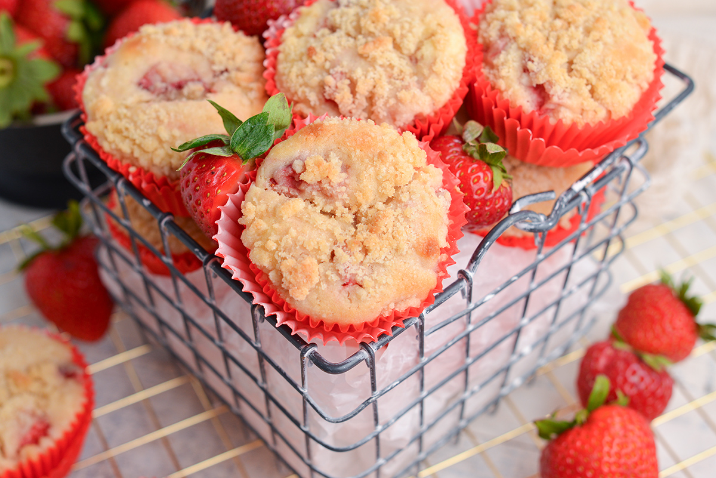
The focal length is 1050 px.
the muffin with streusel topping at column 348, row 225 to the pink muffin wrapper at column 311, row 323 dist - 3.1 cm
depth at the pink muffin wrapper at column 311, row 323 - 30.6 cm
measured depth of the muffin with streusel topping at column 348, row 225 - 30.9 cm
